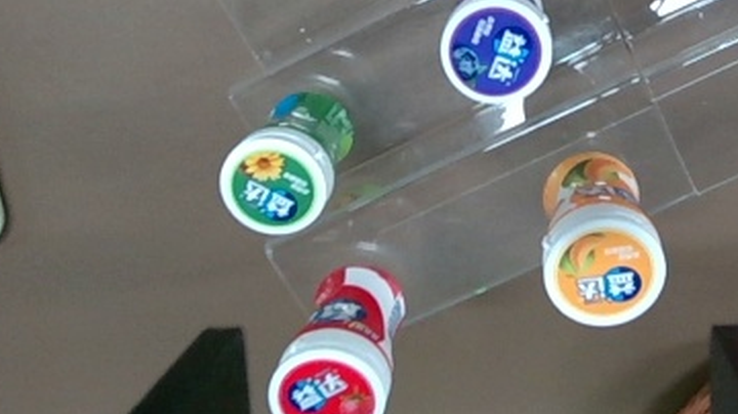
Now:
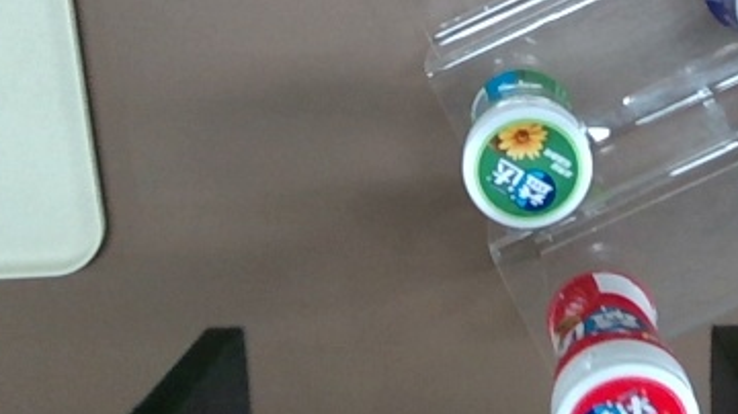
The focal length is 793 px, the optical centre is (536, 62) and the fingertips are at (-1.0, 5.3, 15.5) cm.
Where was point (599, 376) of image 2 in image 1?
[300, 358]
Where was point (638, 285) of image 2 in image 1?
[384, 277]
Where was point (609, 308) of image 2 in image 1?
[344, 299]
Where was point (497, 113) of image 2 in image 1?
[242, 144]
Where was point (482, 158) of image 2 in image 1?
[234, 180]
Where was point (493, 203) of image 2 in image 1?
[247, 215]
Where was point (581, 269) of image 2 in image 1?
[340, 264]
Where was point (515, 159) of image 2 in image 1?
[260, 180]
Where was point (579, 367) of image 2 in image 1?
[289, 350]
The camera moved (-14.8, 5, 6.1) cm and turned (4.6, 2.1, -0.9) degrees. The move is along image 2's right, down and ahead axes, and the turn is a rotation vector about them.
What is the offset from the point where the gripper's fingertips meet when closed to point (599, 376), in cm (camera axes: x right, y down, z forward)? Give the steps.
Match in image 1: (300, 358)
Lens distortion: small
Corrected for the turn = (300, 358) rotated by (-4.6, -2.1, 0.9) degrees = (254, 433)
Disparity in x = 254 - 599 = -345 px
Pixels from centre = 254 - 536 = -282 px
Depth = (focal length * move right - pixels from centre * move ahead) / disparity = (793 * (-14.8) - (-282) * 6.1) / (-345) = (-11736.4 - (-1720.2)) / (-345) = -10016.2 / (-345) = 29.0 cm
Right of the camera = (x - centre x) * depth / focal length = (599 - 536) * 29.0 / 793 = 2.3 cm
Down from the camera = (y - centre y) * depth / focal length = (376 - 62) * 29.0 / 793 = 11.5 cm
Offset = (right, down, depth) - fingertips = (2.3, 11.5, 29.0) - (-1.0, 5.3, 15.5) = (3.3, 6.2, 13.5) cm
If I closed now, would that point be between the fingertips? no
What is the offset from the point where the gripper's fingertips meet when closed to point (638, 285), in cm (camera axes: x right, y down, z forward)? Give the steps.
Match in image 1: (384, 277)
Lens distortion: small
Corrected for the turn = (384, 277) rotated by (-4.6, -2.1, 0.9) degrees = (345, 346)
Disparity in x = 345 - 638 = -293 px
Pixels from centre = 345 - 536 = -191 px
Depth = (focal length * move right - pixels from centre * move ahead) / disparity = (793 * (-14.8) - (-191) * 6.1) / (-293) = (-11736.4 - (-1165.1)) / (-293) = -10571.3 / (-293) = 36.1 cm
Right of the camera = (x - centre x) * depth / focal length = (638 - 536) * 36.1 / 793 = 4.6 cm
Down from the camera = (y - centre y) * depth / focal length = (285 - 62) * 36.1 / 793 = 10.2 cm
Offset = (right, down, depth) - fingertips = (4.6, 10.2, 36.1) - (-1.0, 5.3, 15.5) = (5.6, 4.9, 20.6) cm
If I closed now, would that point be between the fingertips? no
